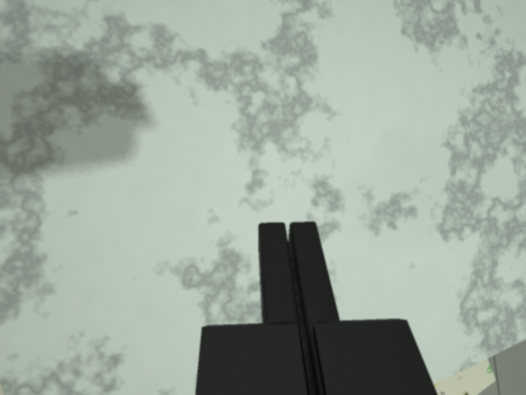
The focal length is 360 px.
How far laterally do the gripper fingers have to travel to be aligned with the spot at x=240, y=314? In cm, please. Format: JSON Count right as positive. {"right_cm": -1.5}
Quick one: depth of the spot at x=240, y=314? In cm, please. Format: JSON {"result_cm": 16.0}
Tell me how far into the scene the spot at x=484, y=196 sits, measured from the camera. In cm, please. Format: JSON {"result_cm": 19.9}
